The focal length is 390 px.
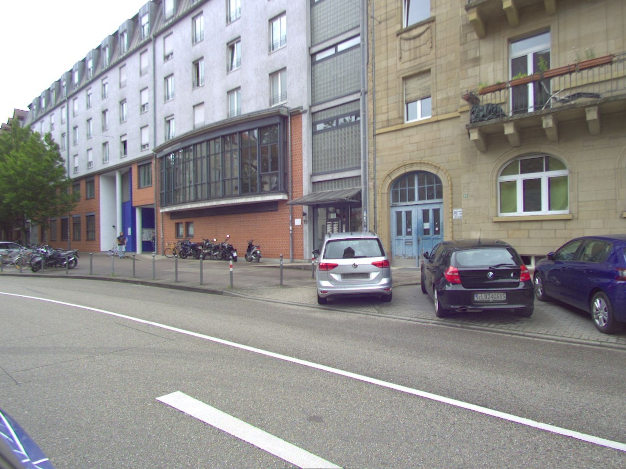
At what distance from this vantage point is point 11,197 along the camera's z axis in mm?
31352

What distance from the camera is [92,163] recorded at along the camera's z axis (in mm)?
36192

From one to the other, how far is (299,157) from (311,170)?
0.87 m

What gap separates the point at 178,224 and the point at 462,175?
19.5 meters

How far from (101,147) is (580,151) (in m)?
35.9

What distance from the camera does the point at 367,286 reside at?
8.41 m

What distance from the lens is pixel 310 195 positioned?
1834cm

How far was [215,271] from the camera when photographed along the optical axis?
17080mm

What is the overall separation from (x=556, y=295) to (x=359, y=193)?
970cm

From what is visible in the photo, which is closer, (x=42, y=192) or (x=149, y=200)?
(x=149, y=200)

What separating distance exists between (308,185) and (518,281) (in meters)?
12.8

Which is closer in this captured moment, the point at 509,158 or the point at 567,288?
the point at 567,288

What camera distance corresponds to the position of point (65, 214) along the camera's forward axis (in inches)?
1339

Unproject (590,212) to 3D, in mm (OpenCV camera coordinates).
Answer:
(7765, -601, 10819)

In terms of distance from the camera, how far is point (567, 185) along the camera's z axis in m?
11.7

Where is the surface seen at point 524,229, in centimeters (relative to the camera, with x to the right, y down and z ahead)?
(651, -15, 1190)

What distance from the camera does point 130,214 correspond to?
31.8m

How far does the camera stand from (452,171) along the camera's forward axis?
13796 mm

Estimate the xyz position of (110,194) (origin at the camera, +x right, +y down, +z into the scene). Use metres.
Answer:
(-18.56, -3.52, 36.00)

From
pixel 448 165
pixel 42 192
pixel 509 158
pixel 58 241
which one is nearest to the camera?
pixel 509 158

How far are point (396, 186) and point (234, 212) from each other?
9.63 metres

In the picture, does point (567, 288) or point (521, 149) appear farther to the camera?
point (521, 149)

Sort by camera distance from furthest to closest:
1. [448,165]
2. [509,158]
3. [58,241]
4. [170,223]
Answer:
1. [58,241]
2. [170,223]
3. [448,165]
4. [509,158]
